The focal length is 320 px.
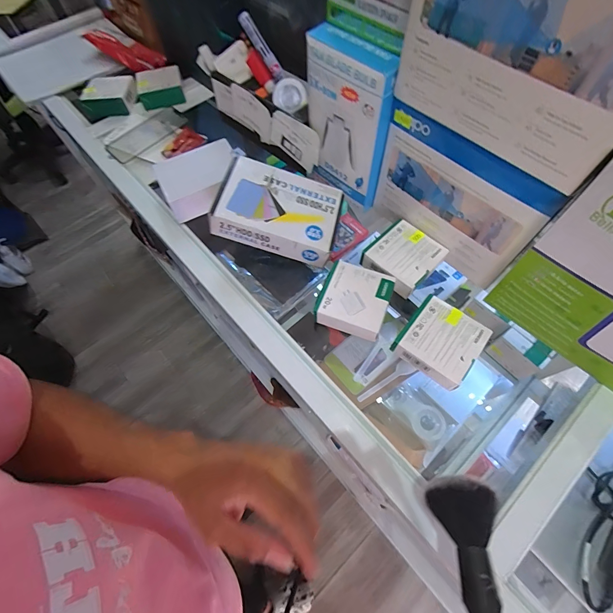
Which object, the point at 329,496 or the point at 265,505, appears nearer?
the point at 265,505

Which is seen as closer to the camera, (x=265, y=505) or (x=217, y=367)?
(x=265, y=505)

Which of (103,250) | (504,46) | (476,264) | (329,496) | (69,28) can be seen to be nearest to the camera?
(504,46)

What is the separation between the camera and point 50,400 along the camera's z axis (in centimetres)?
34.6

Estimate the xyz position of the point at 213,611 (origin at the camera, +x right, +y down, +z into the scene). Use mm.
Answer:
(-86, 282, 300)

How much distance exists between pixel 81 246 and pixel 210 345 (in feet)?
2.889

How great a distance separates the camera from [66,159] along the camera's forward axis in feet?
5.919

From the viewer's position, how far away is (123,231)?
5.506 feet

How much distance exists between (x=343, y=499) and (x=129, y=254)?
4.923 feet

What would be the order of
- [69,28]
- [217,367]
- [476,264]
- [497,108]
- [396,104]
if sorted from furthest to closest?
[217,367] → [69,28] → [476,264] → [396,104] → [497,108]

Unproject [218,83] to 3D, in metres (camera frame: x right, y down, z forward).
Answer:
(-0.133, -0.334, 0.487)

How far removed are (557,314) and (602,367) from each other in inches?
2.77

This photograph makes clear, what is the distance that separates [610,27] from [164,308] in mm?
1642

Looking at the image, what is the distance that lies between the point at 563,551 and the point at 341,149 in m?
0.636

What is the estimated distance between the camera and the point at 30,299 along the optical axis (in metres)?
1.475

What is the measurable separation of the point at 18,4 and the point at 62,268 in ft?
3.666

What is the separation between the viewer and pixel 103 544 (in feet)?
0.763

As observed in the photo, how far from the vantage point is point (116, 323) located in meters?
1.518

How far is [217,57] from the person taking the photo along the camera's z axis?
46.7 cm

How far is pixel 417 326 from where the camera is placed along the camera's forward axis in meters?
0.353

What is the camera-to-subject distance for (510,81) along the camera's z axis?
0.782ft

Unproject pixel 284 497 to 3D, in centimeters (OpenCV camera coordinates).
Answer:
(-1.8, 15.6, 26.6)

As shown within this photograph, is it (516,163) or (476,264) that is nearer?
(516,163)
